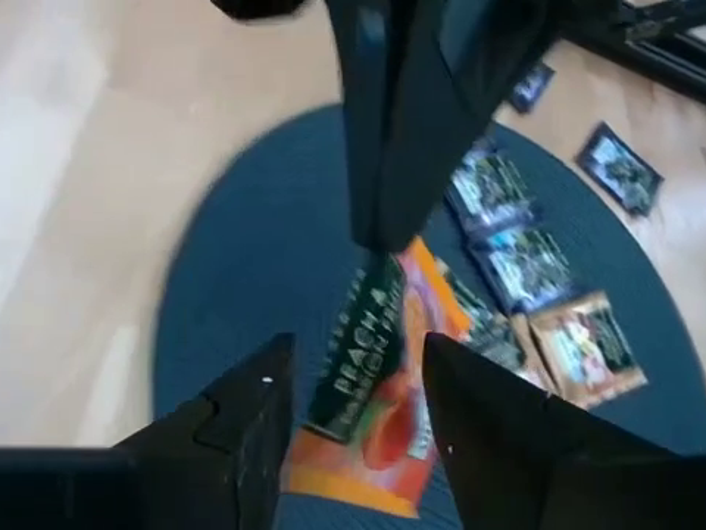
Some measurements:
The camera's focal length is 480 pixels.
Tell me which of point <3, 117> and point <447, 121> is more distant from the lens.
Of the pair point <3, 117> and point <447, 121>, the one farther out is point <3, 117>.
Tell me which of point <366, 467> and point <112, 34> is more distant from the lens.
Of the pair point <366, 467> and point <112, 34>, the one farther out is point <112, 34>.
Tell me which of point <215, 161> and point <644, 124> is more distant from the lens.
Of the pair point <215, 161> and point <644, 124>, the one farther out is point <644, 124>.
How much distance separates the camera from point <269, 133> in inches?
The camera's distance to point <269, 133> comes out to 11.5 inches.
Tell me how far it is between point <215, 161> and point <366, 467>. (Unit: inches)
The 3D distance between point <215, 161> and point <366, 467> comes to 8.3 inches.
